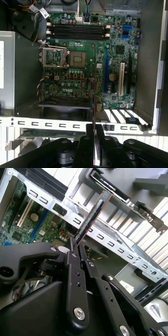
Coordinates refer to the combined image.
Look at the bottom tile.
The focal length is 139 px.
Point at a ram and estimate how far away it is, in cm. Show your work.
Location: (95, 213)
Edge pixels: (75, 240), (108, 191)
Apparent size = √((108 − 75)² + (240 − 191)²) = 59 px
True size ≈ 5.7 cm
Depth = focal length × true size ÷ apparent size = 139 × 5.7 ÷ 59 = 13.4 cm
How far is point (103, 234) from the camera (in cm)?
21.0
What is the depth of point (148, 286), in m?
0.283
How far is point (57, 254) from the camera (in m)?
0.109
